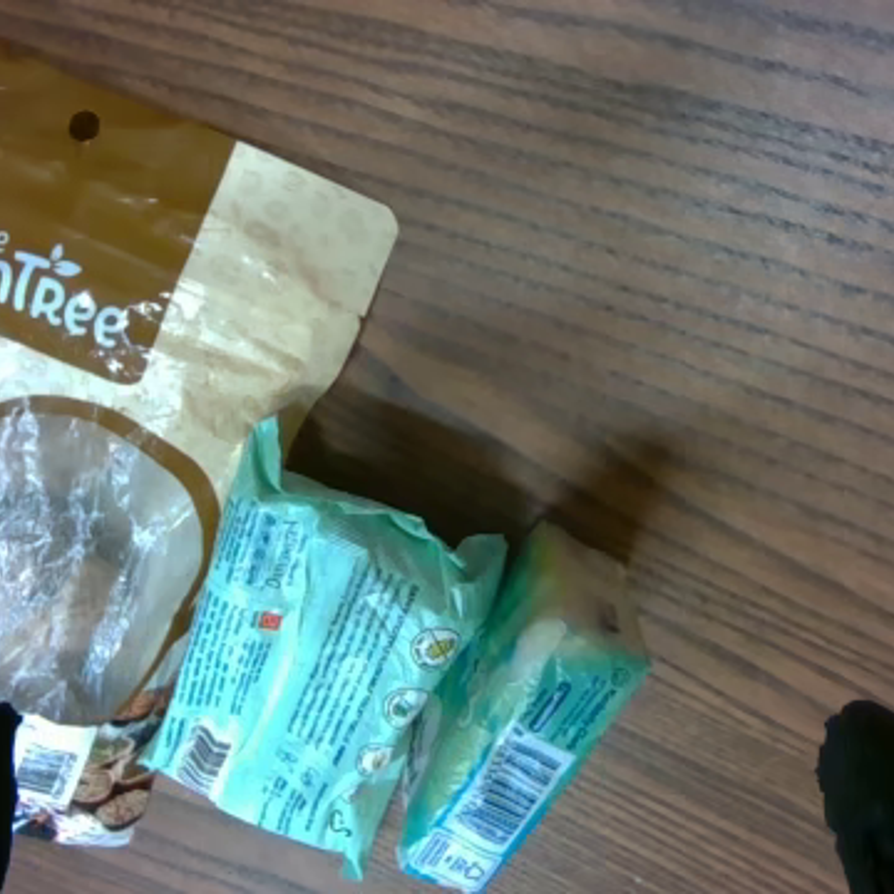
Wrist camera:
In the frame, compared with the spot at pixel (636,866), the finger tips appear higher.
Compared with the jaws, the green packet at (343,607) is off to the left.
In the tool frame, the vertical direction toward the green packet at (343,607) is down.
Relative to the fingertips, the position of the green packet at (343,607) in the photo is higher.
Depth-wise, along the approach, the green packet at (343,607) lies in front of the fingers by 0.093 meters.
